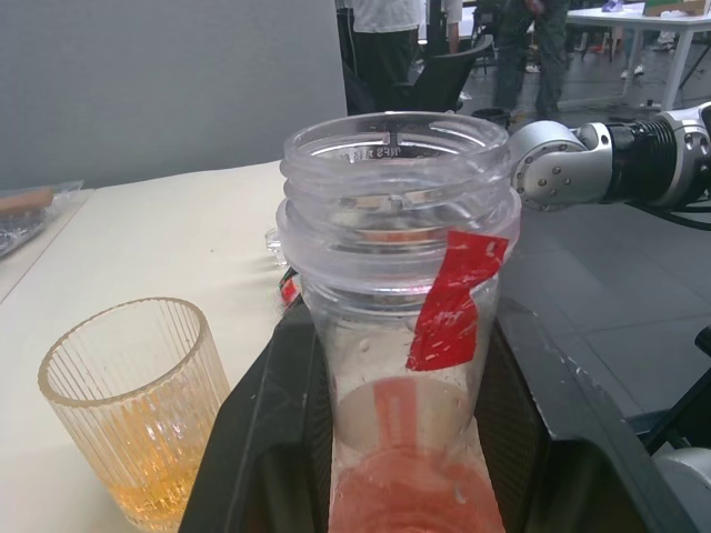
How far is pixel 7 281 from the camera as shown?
416 millimetres

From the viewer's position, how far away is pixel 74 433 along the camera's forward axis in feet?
0.552

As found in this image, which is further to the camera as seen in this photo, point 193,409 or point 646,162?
point 646,162

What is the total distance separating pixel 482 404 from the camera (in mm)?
76

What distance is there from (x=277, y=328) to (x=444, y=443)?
36mm

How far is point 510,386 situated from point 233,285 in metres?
0.334

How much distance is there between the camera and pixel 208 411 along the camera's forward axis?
197 millimetres

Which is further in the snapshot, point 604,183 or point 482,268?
point 604,183

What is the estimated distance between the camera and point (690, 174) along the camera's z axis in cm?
28.8

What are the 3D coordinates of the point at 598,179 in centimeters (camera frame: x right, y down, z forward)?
(17.0, -5.9, 30.3)

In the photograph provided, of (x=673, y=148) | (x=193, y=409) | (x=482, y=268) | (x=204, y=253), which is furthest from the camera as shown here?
(x=204, y=253)

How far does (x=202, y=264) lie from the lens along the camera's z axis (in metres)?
0.408

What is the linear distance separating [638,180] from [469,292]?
1.001 ft

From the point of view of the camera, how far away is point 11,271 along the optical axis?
16.98 inches

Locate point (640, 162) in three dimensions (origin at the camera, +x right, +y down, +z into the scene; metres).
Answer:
(0.195, -0.069, 0.296)

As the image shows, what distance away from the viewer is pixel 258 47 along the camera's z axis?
0.598 meters

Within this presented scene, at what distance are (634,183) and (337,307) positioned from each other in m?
0.315

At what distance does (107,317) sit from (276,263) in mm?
195

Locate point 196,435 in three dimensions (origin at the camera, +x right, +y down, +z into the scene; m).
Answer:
(-0.071, 0.077, 0.193)

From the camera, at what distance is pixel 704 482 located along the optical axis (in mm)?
290

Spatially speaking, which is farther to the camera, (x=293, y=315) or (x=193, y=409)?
(x=193, y=409)

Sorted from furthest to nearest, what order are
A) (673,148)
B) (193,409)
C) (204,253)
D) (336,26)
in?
(336,26) > (204,253) > (673,148) > (193,409)

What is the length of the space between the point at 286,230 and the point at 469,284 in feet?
0.093
